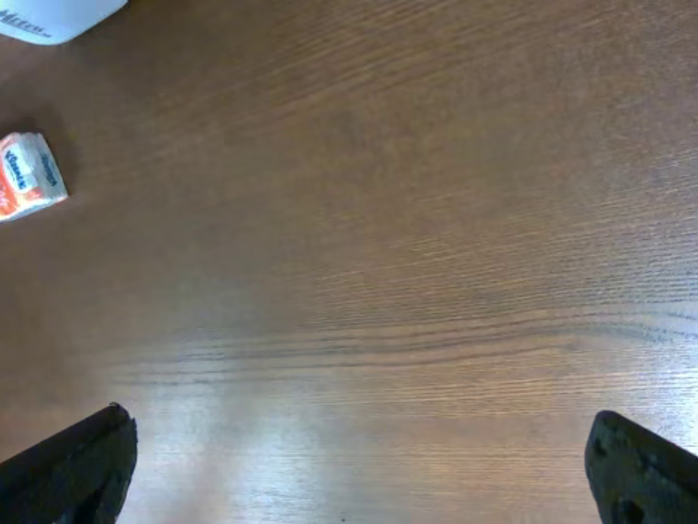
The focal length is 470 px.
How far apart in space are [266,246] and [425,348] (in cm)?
12.7

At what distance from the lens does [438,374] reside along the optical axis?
0.31 meters

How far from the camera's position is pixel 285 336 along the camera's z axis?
34.4cm

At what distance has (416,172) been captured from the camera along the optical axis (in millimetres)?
275

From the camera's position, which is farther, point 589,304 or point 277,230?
point 277,230

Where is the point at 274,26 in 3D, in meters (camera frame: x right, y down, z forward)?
(-0.044, -0.140, 0.281)

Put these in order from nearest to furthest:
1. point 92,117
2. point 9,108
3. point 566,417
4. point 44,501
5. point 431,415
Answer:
point 44,501 < point 566,417 < point 431,415 < point 92,117 < point 9,108

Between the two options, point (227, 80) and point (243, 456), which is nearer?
point (227, 80)

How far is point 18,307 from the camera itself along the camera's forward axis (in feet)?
1.48

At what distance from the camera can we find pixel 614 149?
235 millimetres

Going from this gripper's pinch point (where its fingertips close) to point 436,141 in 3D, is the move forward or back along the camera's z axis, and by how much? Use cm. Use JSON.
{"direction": "forward", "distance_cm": 17.1}

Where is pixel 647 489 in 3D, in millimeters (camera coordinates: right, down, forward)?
(48, 37, 74)

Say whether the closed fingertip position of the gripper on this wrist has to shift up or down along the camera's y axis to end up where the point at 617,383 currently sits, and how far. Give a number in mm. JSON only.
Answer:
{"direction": "down", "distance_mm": 36}

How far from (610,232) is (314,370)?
212mm

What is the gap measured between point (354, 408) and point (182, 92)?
0.815 feet

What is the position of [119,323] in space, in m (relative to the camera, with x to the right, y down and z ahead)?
(-0.194, 0.053, 0.404)

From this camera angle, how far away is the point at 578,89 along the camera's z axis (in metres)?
0.23

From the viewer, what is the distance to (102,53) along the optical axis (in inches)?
13.04

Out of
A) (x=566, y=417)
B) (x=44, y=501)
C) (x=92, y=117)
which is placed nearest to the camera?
(x=44, y=501)

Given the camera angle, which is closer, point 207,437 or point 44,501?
point 44,501

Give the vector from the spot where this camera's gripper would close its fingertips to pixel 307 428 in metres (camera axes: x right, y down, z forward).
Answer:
(-0.033, 0.093, 0.267)

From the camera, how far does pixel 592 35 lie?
0.737 ft

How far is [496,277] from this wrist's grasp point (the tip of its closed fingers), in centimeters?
20.1

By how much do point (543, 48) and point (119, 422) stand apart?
9.62 inches

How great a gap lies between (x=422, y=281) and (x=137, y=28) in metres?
0.25

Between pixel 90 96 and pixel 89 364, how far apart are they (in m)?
0.24

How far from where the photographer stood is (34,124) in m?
0.37
